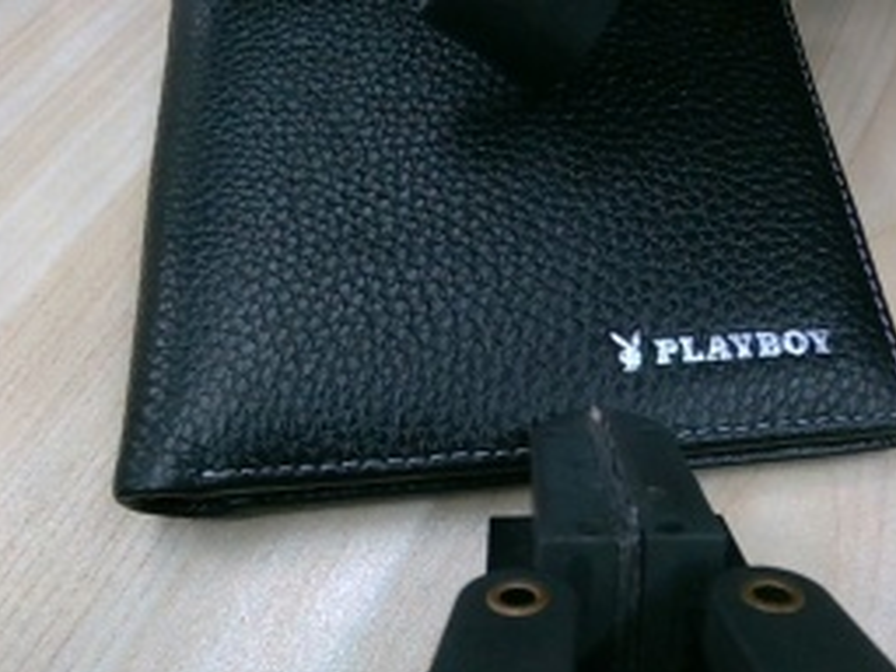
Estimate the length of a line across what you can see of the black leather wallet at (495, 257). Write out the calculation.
Actual span ≈ 11.4 cm
Edges: (145, 257), (869, 257)
Span in the image = 869 - 145 = 724 px
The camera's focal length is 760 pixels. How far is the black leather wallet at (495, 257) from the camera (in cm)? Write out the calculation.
Depth = focal length * actual span / span in the image = 760 * 11.4 / 724 = 12.0 cm
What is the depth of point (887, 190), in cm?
13.9
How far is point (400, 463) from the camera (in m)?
0.11
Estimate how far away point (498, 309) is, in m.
0.12
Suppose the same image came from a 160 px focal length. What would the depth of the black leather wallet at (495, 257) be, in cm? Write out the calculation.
Depth = focal length * actual span / span in the image = 160 * 11.4 / 724 = 2.5 cm
